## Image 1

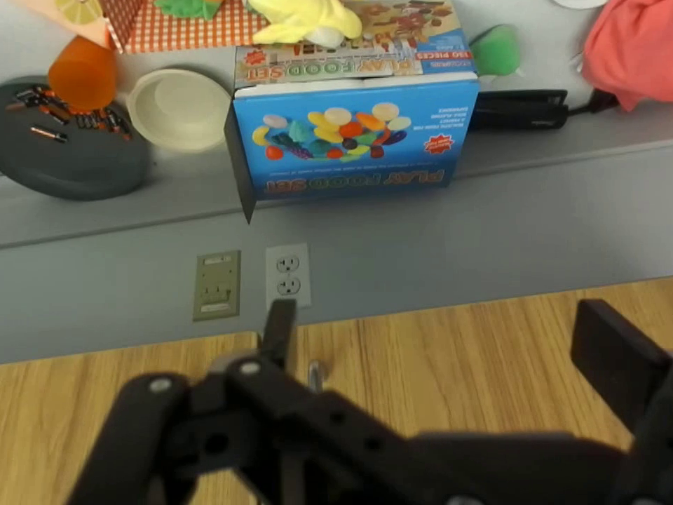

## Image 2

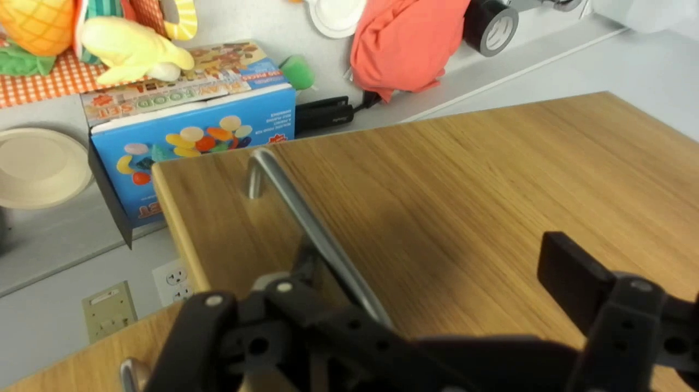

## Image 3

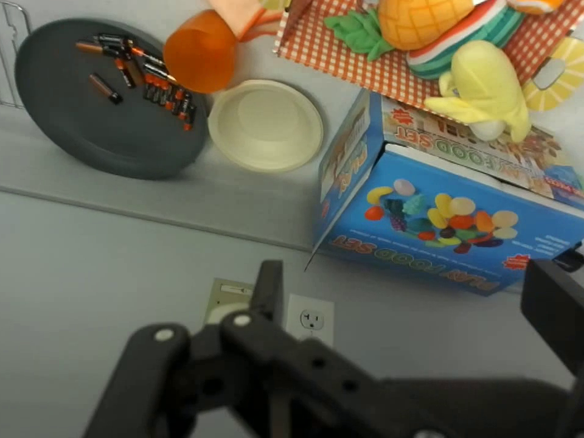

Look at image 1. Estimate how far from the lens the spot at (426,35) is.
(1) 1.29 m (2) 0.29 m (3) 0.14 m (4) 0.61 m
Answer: (4) 0.61 m
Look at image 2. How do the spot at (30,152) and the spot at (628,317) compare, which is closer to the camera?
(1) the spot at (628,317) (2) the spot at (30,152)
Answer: (1) the spot at (628,317)
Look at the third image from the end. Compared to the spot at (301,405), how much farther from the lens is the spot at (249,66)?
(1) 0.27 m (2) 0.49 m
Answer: (2) 0.49 m
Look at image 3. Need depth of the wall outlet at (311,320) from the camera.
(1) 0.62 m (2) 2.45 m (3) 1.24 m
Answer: (1) 0.62 m
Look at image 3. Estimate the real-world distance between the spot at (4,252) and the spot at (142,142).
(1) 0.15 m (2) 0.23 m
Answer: (2) 0.23 m
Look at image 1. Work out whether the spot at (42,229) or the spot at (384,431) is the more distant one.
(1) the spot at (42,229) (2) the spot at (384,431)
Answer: (1) the spot at (42,229)
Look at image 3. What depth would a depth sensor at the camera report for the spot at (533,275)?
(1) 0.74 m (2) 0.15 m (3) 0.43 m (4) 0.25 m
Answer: (2) 0.15 m
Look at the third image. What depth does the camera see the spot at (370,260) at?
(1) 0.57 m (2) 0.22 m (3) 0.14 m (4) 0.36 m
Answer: (1) 0.57 m
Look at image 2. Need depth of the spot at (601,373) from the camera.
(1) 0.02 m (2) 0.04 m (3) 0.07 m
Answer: (3) 0.07 m
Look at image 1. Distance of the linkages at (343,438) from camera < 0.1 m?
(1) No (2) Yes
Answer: (2) Yes
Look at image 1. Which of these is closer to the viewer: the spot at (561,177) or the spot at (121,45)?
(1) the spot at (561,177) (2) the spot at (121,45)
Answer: (2) the spot at (121,45)
